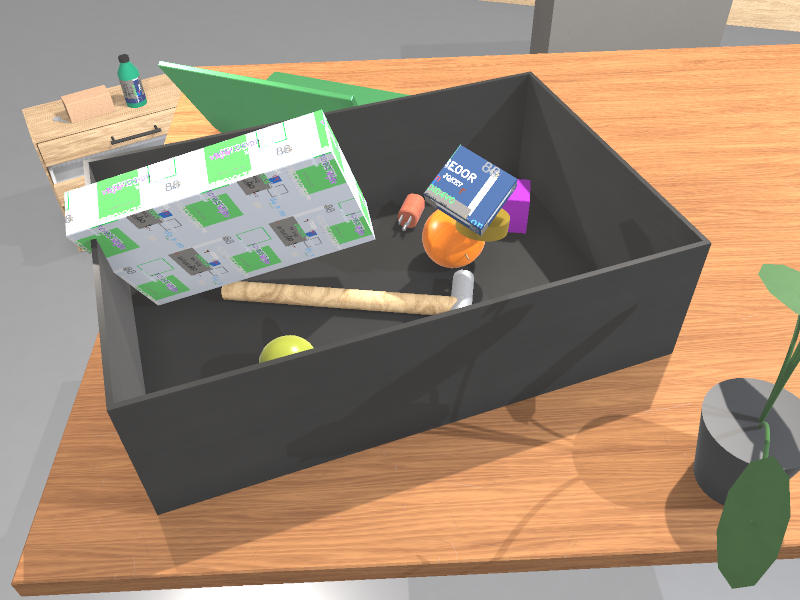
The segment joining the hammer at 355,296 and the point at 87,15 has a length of 3.496 meters.
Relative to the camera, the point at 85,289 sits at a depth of 2.252 meters.
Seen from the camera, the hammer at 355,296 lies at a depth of 0.913 meters.
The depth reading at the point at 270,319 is 0.921 meters.
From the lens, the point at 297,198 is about 0.795 meters away.
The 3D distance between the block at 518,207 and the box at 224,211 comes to 0.412 meters.
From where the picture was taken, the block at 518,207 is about 1.002 meters away.
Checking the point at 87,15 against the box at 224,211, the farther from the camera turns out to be the point at 87,15.
